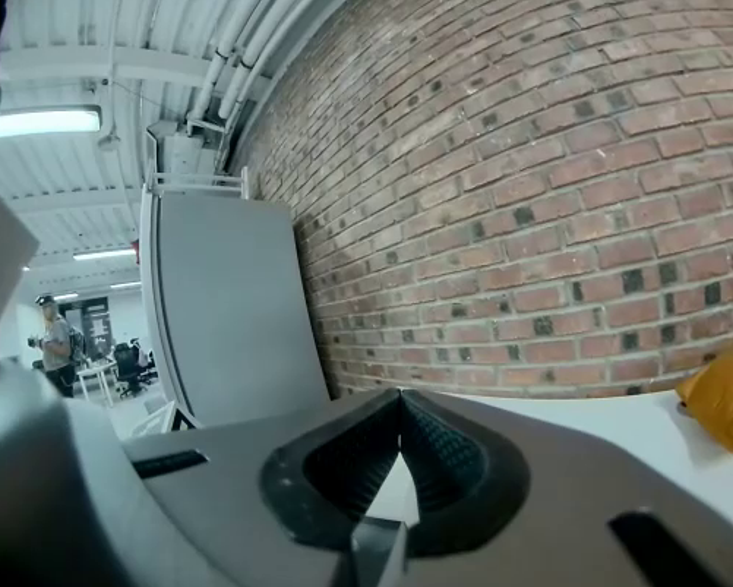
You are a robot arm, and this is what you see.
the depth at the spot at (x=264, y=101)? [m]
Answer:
Approximately 1.261 m.
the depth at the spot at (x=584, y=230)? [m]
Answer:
Approximately 0.287 m.
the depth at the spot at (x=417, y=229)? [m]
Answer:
Approximately 0.554 m.
